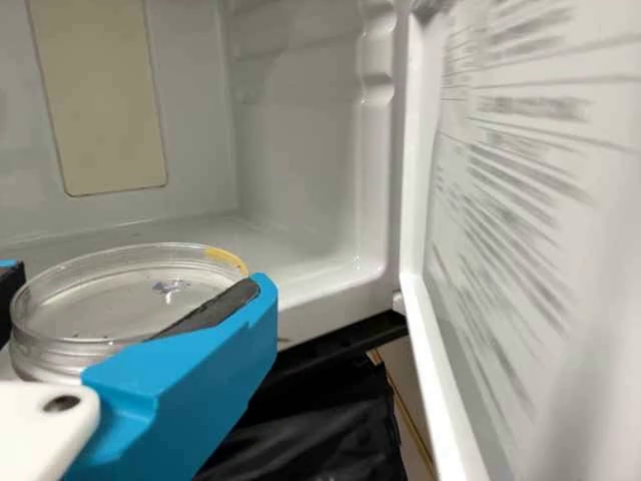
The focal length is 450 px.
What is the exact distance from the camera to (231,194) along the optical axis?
51.6 centimetres

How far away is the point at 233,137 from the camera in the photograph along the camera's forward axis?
49.3 cm

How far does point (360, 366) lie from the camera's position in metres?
0.357

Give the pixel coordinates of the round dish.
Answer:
[111,306]
